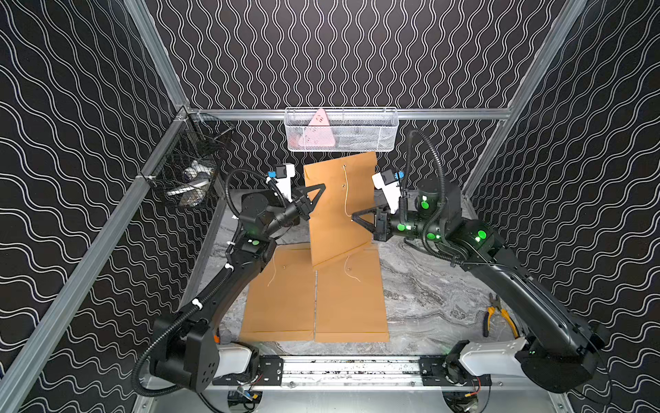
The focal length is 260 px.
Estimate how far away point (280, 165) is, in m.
0.605
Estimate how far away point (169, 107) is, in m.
0.877
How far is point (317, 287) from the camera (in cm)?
92.4
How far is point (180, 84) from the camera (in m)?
0.878
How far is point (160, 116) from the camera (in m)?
0.827
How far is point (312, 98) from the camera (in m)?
0.936
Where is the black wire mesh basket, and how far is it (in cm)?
(184, 173), 85.2 cm
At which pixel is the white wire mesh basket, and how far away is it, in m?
(378, 129), 0.863 m
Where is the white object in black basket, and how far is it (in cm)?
(197, 177), 88.4 cm
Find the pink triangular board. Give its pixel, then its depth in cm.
(318, 133), 88.0 cm
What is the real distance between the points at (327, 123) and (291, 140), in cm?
14.1
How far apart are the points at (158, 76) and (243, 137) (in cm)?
32.3
